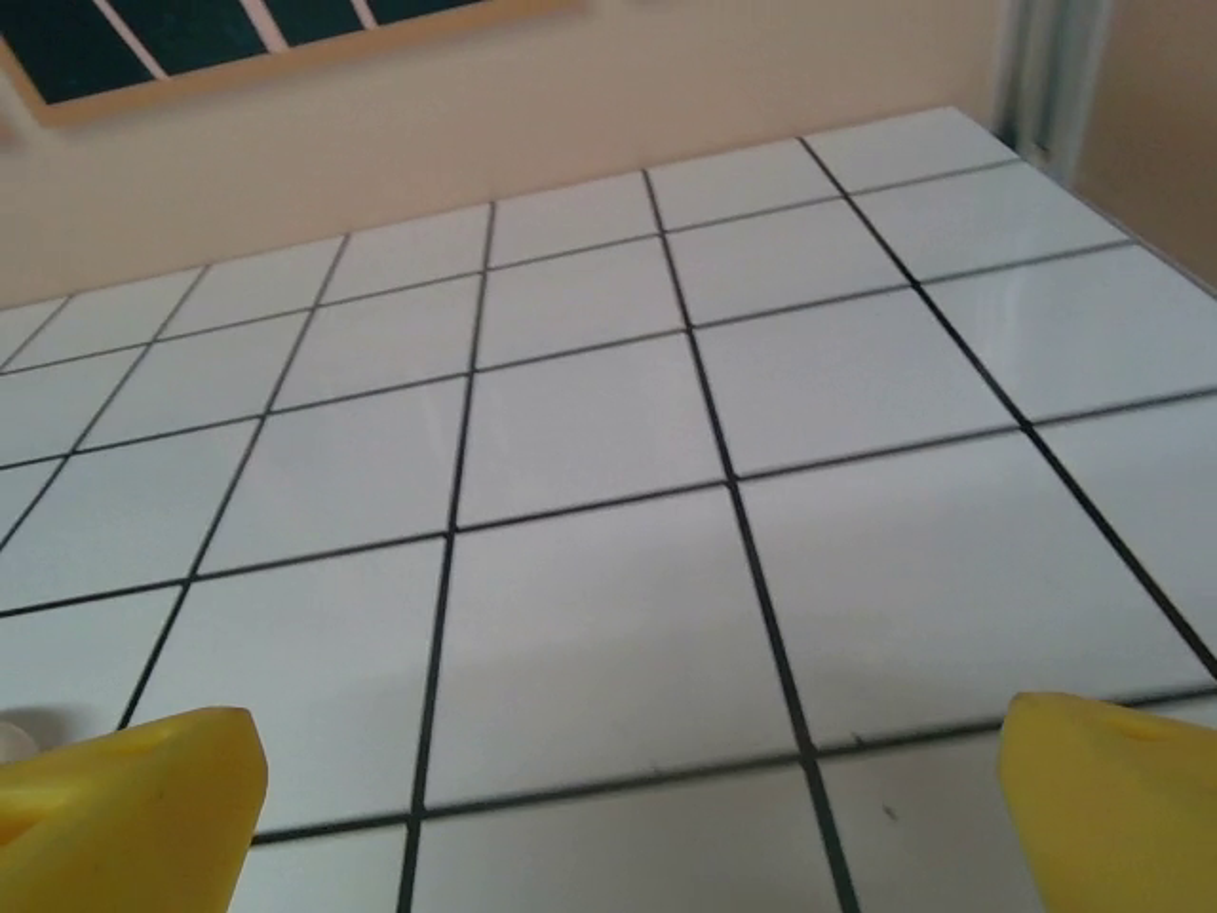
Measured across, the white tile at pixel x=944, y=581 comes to 0.10 metres.
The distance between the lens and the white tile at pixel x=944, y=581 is 0.21 metres.
